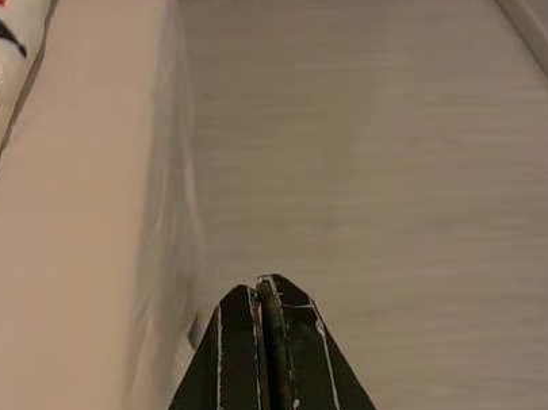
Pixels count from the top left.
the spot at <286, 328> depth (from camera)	0.083 meters
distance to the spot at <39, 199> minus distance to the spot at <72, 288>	0.078 meters
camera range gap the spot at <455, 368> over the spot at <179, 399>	0.845 meters
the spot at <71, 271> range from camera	0.515 meters
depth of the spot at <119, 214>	0.573 meters
